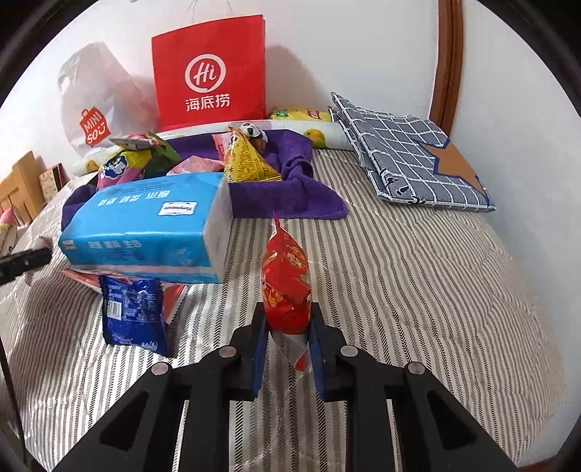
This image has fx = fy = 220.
distance the dark blue packet @ [132, 312] and the blue tissue pack @ [152, 225]
=> 2.3 in
Give the depth of the folded grey checked cloth @ [410, 155] relative to the camera.
=> 12.3 in
Find out if the red snack packet @ [287, 279] is farther than 9 in from the camera
Answer yes or no.
=> No
How far into the scene is the blue tissue pack @ [152, 225], counting from the camera?
=> 5.0 in
